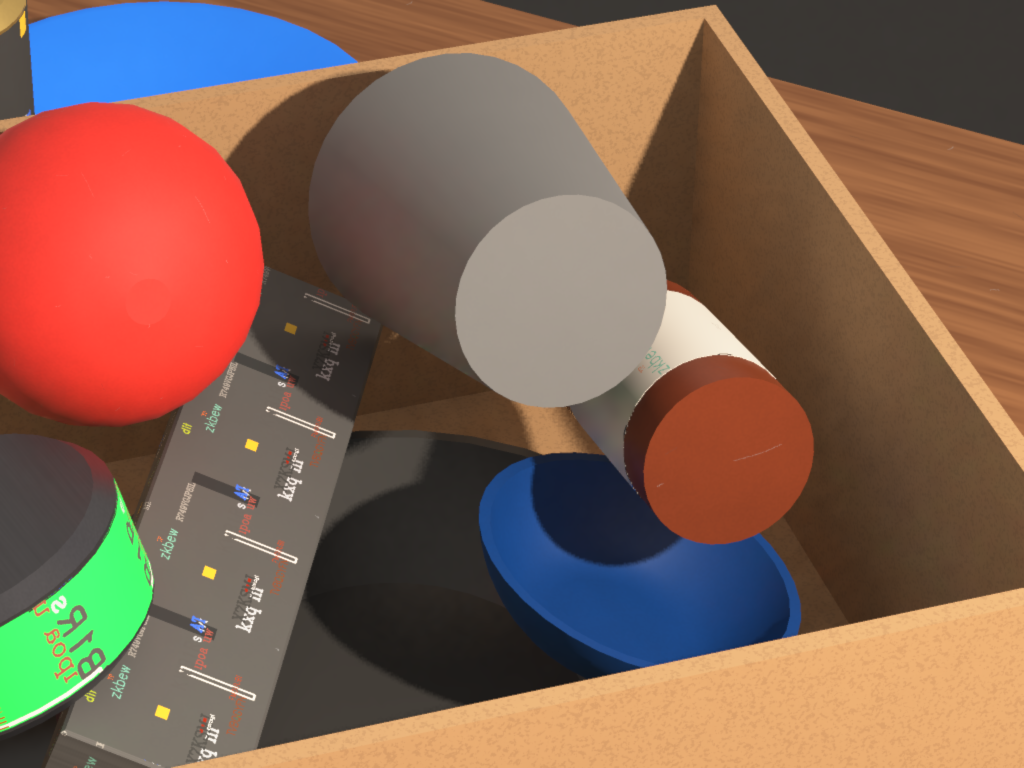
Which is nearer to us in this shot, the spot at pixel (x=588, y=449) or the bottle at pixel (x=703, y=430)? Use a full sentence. Between the spot at pixel (x=588, y=449) and the bottle at pixel (x=703, y=430), the one more in the foreground is the bottle at pixel (x=703, y=430).
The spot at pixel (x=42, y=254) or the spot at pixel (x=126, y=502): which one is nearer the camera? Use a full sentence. The spot at pixel (x=42, y=254) and the spot at pixel (x=126, y=502) differ in depth, and the closer of them is the spot at pixel (x=42, y=254).
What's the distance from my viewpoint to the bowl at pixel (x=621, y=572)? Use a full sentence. The camera is separated from the bowl at pixel (x=621, y=572) by 37.9 in.
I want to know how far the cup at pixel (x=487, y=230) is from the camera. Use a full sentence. The cup at pixel (x=487, y=230) sits 34.9 in from the camera.
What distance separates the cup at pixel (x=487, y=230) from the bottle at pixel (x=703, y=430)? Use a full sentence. The real-world distance between the cup at pixel (x=487, y=230) and the bottle at pixel (x=703, y=430) is approximately 3.0 in.
